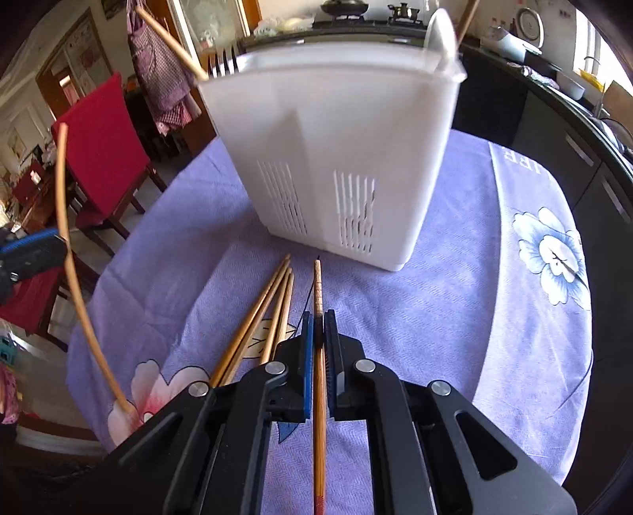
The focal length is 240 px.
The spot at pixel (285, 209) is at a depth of 18 centimeters.
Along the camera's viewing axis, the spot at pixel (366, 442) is 13 centimeters out.
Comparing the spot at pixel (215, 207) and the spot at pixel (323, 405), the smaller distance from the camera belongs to the spot at pixel (323, 405).
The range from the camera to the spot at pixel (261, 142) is 13 centimeters.
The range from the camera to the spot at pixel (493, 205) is 22 centimeters.
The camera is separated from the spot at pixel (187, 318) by 20 centimeters.
